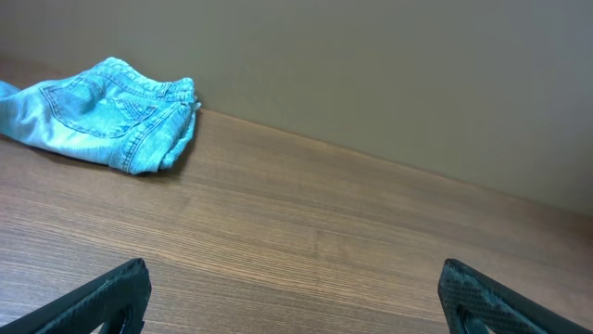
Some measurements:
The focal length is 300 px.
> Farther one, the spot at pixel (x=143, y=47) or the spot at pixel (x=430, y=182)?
the spot at pixel (x=430, y=182)
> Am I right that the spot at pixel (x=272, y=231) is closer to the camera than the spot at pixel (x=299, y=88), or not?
yes
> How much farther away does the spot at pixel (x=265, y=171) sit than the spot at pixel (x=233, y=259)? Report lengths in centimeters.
15.9 centimeters
